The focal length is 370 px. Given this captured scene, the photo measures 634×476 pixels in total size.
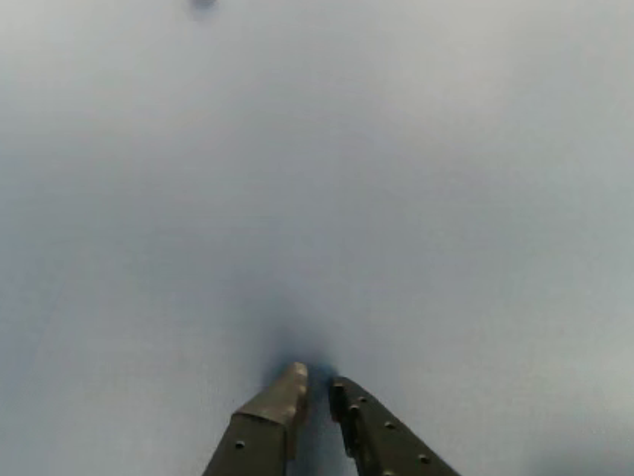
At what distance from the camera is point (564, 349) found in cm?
13.1

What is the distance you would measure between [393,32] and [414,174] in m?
0.045

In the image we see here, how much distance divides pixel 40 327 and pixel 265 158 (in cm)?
9.2

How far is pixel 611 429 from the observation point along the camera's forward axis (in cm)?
13.3

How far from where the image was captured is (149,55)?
115 mm

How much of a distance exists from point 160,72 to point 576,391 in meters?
0.167

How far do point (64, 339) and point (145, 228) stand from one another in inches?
1.78

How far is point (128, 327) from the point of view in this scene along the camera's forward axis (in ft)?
0.373

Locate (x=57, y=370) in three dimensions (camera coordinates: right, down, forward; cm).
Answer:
(-8.5, 4.4, 11.1)

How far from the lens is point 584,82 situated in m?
0.131

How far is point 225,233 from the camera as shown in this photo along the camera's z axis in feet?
0.387

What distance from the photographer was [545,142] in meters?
0.129

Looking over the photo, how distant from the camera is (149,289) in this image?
0.115m

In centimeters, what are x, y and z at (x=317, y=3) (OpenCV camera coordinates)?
(-0.1, -7.5, 12.1)

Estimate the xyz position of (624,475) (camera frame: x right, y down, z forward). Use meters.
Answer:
(0.096, 0.076, 0.133)

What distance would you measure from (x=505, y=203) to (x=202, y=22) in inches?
4.42

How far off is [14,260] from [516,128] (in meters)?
0.167

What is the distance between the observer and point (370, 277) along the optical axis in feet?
0.406
